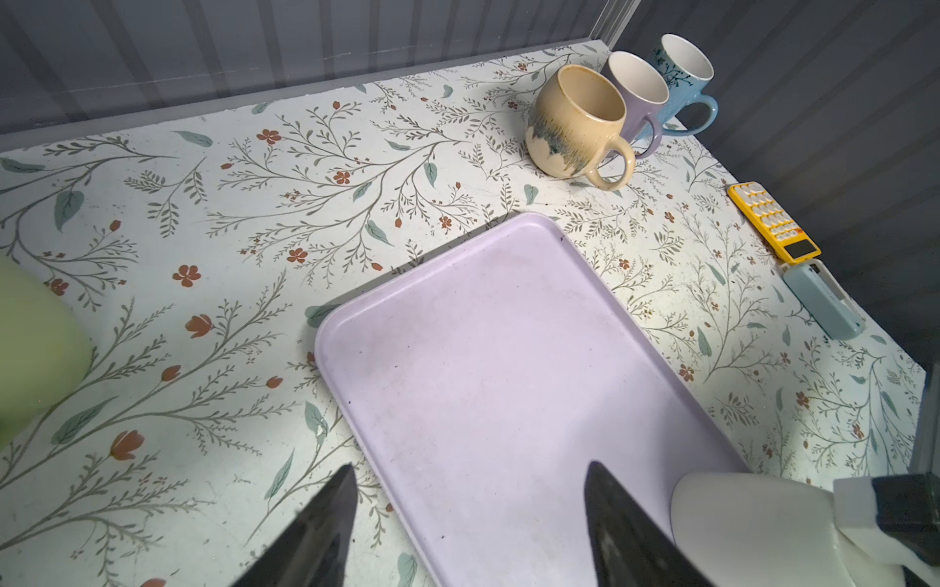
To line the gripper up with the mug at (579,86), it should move one hundred thirty millimetres to the right and one hundred sixteen millimetres up.
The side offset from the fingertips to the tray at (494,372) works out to twenty-three millimetres to the right.
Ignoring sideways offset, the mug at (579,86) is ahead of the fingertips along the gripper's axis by three hundred seventy-six millimetres.
